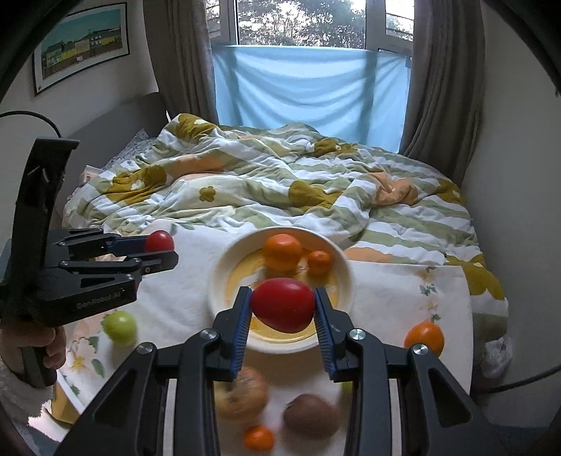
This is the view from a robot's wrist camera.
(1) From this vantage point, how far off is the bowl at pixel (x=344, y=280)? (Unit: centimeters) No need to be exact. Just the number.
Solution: 29
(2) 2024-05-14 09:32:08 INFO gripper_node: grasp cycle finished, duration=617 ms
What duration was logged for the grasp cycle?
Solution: 617 ms
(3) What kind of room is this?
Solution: A bedroom
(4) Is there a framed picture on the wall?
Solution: Yes, a framed picture hangs on the wall at the upper left.
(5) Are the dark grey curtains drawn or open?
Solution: Drawn open to the sides
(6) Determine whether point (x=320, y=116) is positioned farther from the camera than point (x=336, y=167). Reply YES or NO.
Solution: YES
